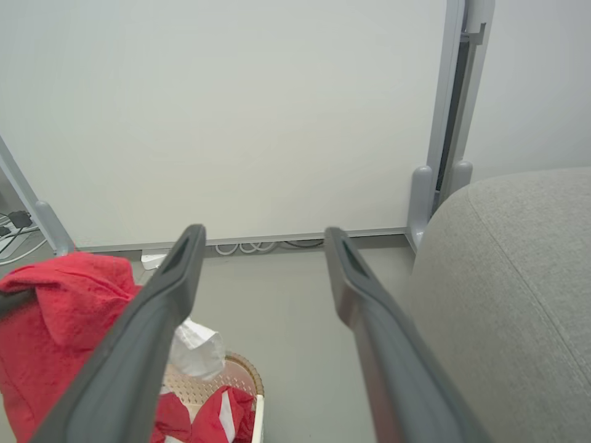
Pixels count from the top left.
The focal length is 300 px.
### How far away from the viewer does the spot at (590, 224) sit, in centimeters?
Looks like 29.3 centimeters.

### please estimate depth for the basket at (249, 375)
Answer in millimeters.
I'd say 415 millimeters.

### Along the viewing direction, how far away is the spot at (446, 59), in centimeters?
Approximately 54.9 centimeters.

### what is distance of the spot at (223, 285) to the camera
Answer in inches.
About 30.0 inches.

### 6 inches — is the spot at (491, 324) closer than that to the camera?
No

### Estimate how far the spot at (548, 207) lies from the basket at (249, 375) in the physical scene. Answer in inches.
That's roughly 16.2 inches.

